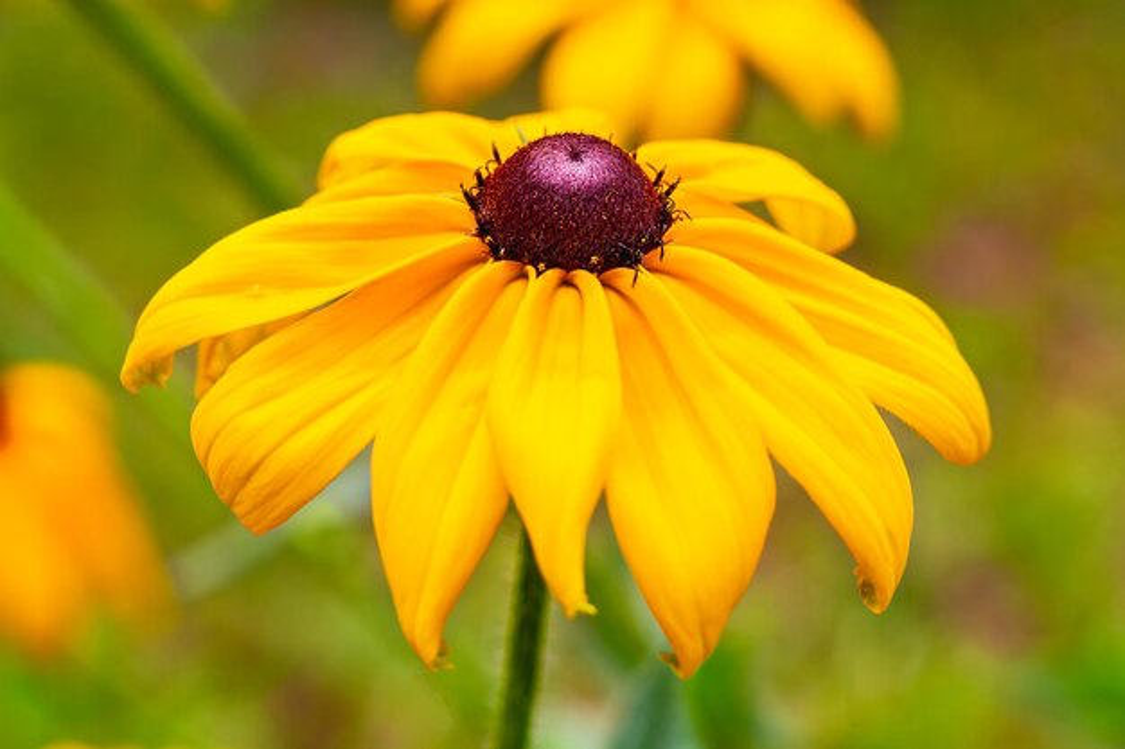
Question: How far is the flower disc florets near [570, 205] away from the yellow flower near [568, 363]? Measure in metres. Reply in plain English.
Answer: The yellow flower near [568, 363] lies at a distance from the flower disc florets near [570, 205] of about 0.021 metres.

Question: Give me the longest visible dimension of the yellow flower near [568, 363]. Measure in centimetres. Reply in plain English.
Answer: The estimated length of the yellow flower near [568, 363] is 7.6 centimetres.

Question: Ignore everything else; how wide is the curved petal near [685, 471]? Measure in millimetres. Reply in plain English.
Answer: The physical width of the curved petal near [685, 471] comes out to 14 millimetres.

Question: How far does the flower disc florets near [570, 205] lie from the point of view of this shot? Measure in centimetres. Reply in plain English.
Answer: Seen from the camera, the flower disc florets near [570, 205] lies at a depth of 25.8 centimetres.

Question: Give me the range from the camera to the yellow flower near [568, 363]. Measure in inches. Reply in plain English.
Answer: The distance between the lens and the yellow flower near [568, 363] is 9.6 inches.

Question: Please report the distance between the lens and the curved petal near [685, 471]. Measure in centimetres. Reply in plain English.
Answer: In this image, the depth of the curved petal near [685, 471] is roughly 23.6 centimetres.

